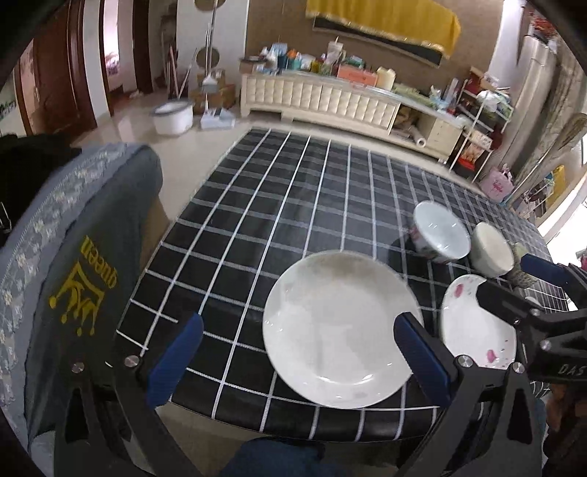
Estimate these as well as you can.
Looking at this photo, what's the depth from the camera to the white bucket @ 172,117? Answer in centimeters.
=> Roughly 111.6cm.
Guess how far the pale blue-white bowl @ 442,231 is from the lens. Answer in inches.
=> Roughly 12.7in.
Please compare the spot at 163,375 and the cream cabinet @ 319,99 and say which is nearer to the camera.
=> The spot at 163,375, I think.
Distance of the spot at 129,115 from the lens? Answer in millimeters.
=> Estimated at 1592mm.
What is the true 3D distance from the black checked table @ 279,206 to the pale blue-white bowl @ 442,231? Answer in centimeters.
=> About 27.7cm.
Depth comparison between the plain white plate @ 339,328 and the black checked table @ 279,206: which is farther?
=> That's the black checked table.
